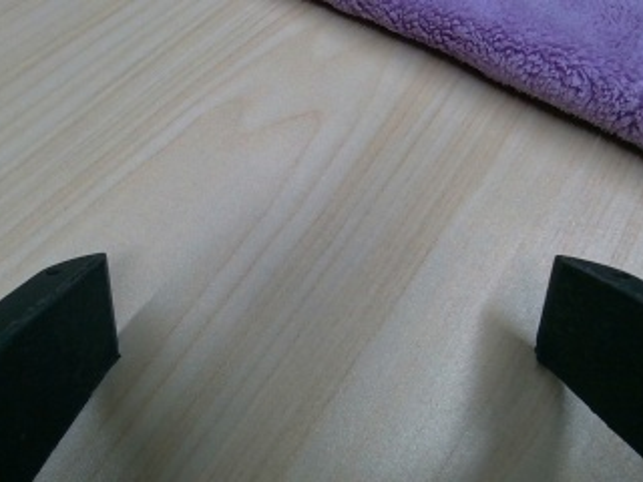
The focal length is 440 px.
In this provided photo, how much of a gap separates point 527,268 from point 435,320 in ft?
0.092

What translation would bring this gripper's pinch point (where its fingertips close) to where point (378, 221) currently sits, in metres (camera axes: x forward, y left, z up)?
(0.001, -0.014, 0.012)

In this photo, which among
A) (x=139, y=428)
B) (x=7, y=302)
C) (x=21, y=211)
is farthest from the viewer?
(x=21, y=211)

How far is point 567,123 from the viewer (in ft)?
0.437

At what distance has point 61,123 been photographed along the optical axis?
0.400 ft

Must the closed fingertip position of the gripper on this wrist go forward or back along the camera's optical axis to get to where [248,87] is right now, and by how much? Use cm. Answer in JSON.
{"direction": "forward", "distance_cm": 1.9}

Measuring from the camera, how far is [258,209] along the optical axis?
0.114m

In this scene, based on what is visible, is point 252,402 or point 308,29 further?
point 308,29

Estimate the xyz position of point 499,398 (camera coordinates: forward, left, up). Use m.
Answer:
(0.097, -0.038, -0.034)

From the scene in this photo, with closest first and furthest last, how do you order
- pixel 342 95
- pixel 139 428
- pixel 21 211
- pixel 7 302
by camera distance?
1. pixel 7 302
2. pixel 139 428
3. pixel 21 211
4. pixel 342 95

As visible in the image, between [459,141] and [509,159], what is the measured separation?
0.047 ft

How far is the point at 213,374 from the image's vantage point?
95 mm

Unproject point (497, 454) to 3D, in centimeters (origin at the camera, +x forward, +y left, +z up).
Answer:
(9.2, -3.6, -4.4)

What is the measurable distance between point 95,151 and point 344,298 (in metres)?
0.081

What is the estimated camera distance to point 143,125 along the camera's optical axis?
12.4cm

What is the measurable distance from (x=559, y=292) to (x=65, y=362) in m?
0.088

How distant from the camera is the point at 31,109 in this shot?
12.4 cm

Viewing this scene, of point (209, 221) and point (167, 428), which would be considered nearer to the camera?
point (167, 428)

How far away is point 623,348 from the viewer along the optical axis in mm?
73

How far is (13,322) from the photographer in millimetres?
57

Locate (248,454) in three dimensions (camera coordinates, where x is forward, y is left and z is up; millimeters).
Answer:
(88, 15, -44)

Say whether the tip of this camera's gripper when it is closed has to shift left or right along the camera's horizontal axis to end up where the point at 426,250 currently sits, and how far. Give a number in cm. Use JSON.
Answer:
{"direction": "right", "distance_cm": 2.6}

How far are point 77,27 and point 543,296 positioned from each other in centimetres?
16.3

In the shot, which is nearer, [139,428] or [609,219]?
[139,428]

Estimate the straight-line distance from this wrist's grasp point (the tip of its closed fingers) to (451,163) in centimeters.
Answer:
4.7

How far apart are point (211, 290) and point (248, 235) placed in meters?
0.017

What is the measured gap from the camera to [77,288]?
0.069 meters
